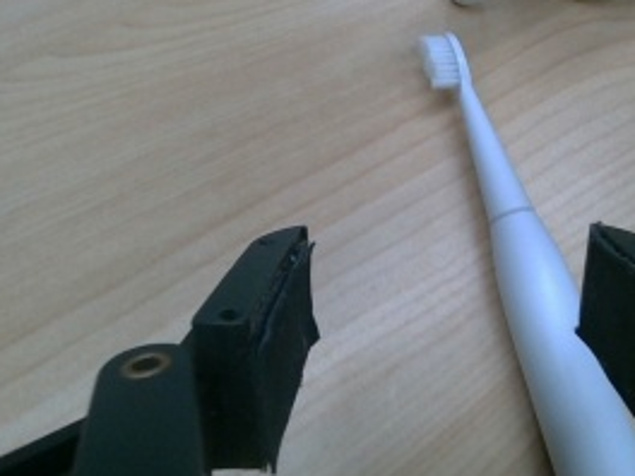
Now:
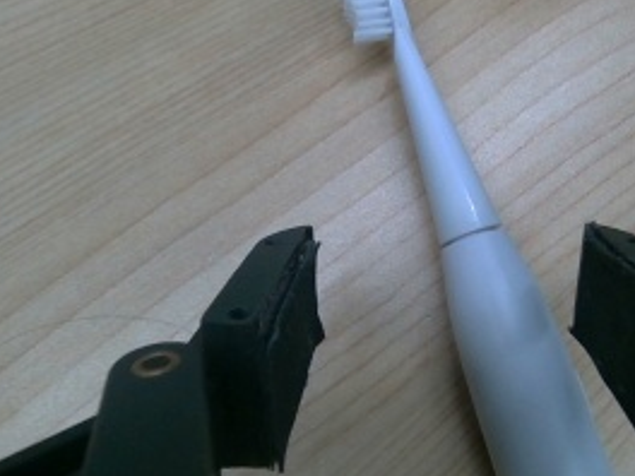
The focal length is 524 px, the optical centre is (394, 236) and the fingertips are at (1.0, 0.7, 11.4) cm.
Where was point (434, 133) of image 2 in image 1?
[486, 147]
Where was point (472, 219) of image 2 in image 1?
[513, 205]
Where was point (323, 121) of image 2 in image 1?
[404, 141]
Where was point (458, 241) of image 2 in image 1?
[502, 218]
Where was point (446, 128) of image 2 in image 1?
[495, 144]
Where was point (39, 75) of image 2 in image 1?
[201, 97]
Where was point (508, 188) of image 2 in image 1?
[536, 196]
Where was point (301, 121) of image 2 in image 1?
[388, 140]
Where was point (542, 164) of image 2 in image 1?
[560, 182]
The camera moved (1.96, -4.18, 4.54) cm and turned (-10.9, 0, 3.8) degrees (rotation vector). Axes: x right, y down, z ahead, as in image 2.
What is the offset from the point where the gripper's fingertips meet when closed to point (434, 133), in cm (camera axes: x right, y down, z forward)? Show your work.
Match in image 1: (486, 147)
Lens distortion: small
With the camera's turn undone = (486, 147) rotated by (10.9, 0, -3.8) degrees = (481, 33)
Disparity in y = 33 − 133 = -100 px
Pixels from centre = 33 − 236 = -203 px
Depth = (focal length × move down − pixels from centre × move ahead) / disparity = (524 × (-4.18) − (-203) × 4.54) / (-100) = (-2190.32 − (-921.62)) / (-100) = -1268.7 / (-100) = 12.7 cm
Right of the camera = (x − centre x) × depth / focal length = (434 − 394) × 12.7 / 524 = 1.0 cm
Down from the camera = (y − centre y) × depth / focal length = (133 − 236) × 12.7 / 524 = -2.5 cm
From the fingertips = (right, down, depth) − fingertips = (1.0, -2.5, 12.7) − (1.0, 0.7, 11.4) = (0.0, -3.2, 1.3) cm
Would the fingertips close on that exact spot? no
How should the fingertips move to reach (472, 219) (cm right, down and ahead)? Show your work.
Match in image 1: (513, 205)
Lens distortion: small
With the camera's turn undone = (513, 205) rotated by (10.9, 0, -3.8) degrees = (511, 94)
Disparity in y = 94 − 219 = -125 px
Pixels from centre = 94 − 236 = -142 px
Depth = (focal length × move down − pixels from centre × move ahead) / disparity = (524 × (-4.18) − (-142) × 4.54) / (-125) = (-2190.32 − (-644.68)) / (-125) = -1545.64 / (-125) = 12.4 cm
Right of the camera = (x − centre x) × depth / focal length = (472 − 394) × 12.4 / 524 = 1.8 cm
Down from the camera = (y − centre y) × depth / focal length = (219 − 236) × 12.4 / 524 = -0.4 cm
From the fingertips = (right, down, depth) − fingertips = (1.8, -0.4, 12.4) − (1.0, 0.7, 11.4) = (0.8, -1.1, 1.0) cm
Would the fingertips close on that exact spot? maybe
